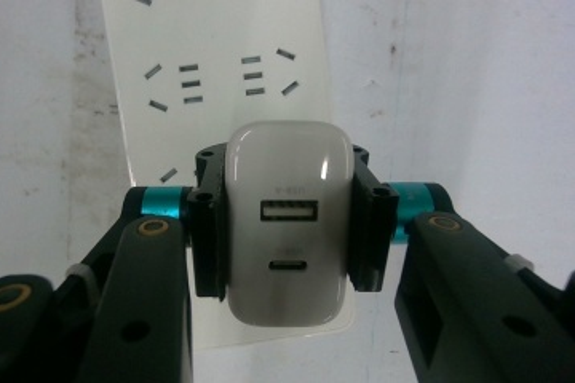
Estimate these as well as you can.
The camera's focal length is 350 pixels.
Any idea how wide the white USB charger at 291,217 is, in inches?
Roughly 1.3 inches.

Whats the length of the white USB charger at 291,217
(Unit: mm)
I'd put the white USB charger at 291,217 at 60 millimetres.

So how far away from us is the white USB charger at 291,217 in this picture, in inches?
The white USB charger at 291,217 sits about 3.8 inches away.

